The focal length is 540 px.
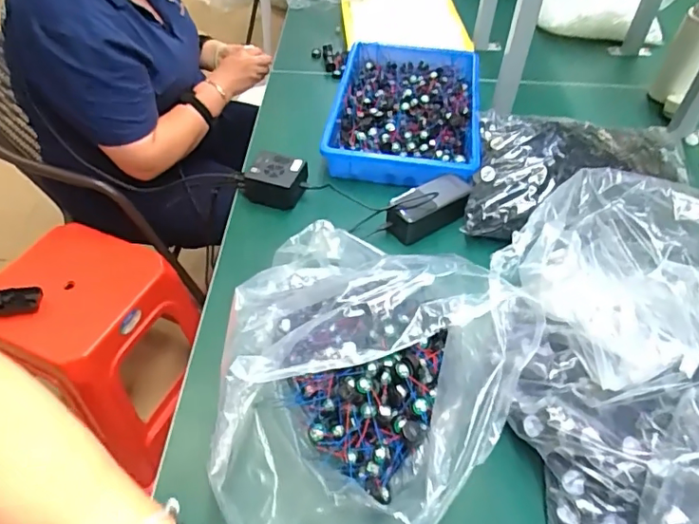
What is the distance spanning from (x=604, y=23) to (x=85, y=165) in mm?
1132

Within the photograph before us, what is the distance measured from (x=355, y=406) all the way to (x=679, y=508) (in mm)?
285

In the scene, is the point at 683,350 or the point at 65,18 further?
the point at 65,18

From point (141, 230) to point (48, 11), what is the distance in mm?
450

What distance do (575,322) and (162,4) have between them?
44.36 inches

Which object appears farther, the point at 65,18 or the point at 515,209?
the point at 65,18

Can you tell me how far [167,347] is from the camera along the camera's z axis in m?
1.57

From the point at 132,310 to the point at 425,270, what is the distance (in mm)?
733

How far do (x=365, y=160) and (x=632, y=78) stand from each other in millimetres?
768

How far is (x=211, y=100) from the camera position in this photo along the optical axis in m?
1.10

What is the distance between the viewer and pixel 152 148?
3.301ft

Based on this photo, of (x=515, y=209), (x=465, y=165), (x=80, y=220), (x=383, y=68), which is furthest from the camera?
(x=80, y=220)

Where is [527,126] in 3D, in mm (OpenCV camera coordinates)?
(265, -202, 800)

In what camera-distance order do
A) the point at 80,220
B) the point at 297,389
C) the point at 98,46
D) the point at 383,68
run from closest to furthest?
1. the point at 297,389
2. the point at 98,46
3. the point at 383,68
4. the point at 80,220

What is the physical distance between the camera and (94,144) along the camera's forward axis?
999 millimetres

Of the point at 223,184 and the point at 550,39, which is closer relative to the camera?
the point at 223,184

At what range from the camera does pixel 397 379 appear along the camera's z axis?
1.769 feet

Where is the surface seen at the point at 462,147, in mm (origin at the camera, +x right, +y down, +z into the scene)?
(188, -190, 889)

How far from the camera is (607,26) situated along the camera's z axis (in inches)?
46.50

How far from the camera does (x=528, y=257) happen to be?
0.50 metres

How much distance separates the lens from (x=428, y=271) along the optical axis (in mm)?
463

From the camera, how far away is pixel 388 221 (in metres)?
0.77

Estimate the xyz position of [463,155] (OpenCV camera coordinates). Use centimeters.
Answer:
(18.8, -17.5, 88.1)
